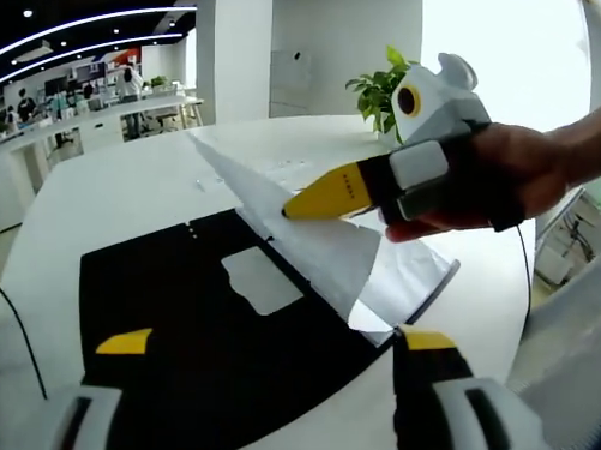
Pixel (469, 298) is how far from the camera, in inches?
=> 11.2
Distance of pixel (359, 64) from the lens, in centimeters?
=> 242.2
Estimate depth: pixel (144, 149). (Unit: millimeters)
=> 694
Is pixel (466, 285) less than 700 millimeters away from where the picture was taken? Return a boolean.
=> True
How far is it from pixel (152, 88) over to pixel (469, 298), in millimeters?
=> 5072
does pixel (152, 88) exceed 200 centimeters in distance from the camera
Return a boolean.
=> True
